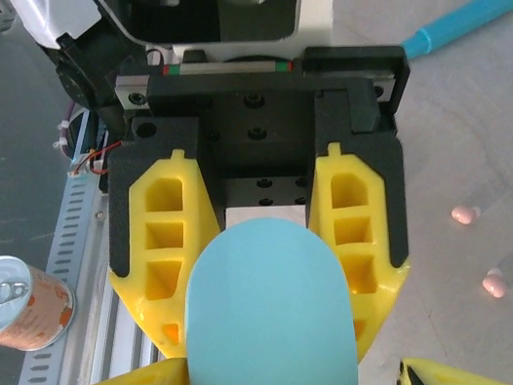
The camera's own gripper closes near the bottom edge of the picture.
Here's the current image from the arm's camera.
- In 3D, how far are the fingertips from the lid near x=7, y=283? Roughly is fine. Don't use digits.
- Thirty-five centimetres
